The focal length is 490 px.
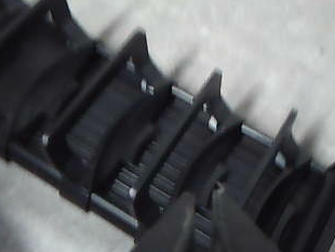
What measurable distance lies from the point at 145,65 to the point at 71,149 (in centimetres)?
8.5

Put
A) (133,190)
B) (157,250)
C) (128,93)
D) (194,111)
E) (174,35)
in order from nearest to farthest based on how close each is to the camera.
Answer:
(157,250), (133,190), (194,111), (128,93), (174,35)

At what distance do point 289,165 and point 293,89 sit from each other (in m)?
0.085

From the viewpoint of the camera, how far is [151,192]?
0.328 m

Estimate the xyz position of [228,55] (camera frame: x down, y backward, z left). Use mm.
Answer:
(-61, -414, -53)

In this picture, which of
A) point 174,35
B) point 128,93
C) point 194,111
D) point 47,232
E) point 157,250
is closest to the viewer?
point 157,250

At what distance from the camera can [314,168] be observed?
1.135 feet

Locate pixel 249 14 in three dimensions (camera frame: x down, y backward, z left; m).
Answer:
(-0.102, -0.435, -0.074)

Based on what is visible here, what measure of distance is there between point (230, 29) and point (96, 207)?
195 millimetres

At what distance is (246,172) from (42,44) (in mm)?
180

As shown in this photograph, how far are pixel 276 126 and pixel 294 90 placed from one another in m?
0.038

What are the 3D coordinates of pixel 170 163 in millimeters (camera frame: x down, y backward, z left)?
(27, -353, -2)

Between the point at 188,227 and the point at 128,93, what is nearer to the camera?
the point at 188,227

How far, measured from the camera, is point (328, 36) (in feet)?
1.387

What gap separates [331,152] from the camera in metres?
0.373

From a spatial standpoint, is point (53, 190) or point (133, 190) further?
point (53, 190)

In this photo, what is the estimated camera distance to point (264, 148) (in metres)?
0.361

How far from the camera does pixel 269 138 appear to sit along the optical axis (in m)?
0.360

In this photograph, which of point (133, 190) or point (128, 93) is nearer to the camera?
point (133, 190)

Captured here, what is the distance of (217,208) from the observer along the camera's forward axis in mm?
110

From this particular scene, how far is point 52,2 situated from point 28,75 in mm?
60

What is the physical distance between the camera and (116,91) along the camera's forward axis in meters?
0.372

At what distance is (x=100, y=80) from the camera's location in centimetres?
32.6
